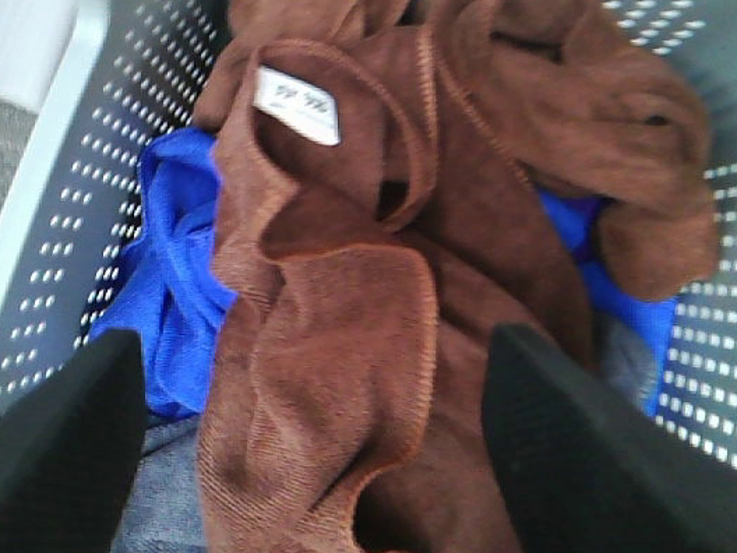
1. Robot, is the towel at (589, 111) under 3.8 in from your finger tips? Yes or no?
no
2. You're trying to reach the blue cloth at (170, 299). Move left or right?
left
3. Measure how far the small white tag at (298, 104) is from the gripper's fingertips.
0.142 m
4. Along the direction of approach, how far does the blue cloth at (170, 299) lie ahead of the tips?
0.161 m
